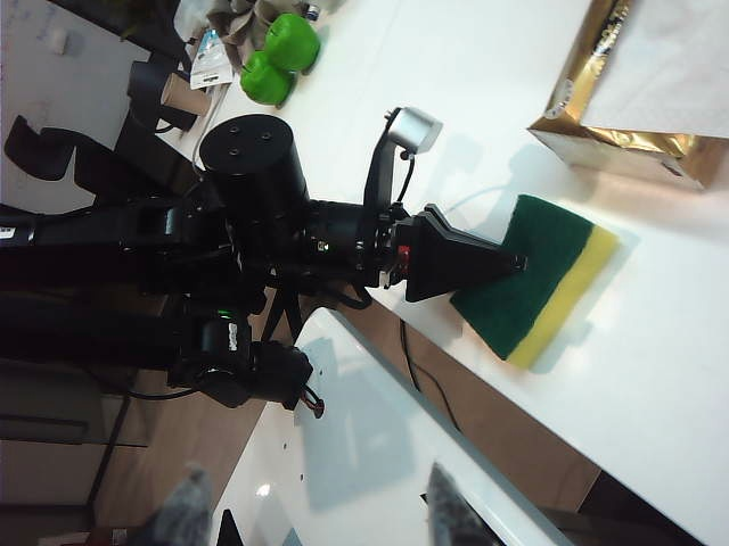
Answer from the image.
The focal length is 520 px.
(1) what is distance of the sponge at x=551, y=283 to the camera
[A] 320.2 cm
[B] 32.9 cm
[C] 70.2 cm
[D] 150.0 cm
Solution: B
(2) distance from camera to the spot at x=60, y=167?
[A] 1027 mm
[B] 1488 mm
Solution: B
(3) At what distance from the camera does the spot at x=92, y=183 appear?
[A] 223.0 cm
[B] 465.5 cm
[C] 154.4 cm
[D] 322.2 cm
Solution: C
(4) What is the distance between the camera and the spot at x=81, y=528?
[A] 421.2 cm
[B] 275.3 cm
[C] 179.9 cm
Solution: A
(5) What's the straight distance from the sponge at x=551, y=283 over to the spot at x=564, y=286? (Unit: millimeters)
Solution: 8 mm
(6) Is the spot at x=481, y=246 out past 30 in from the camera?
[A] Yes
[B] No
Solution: B
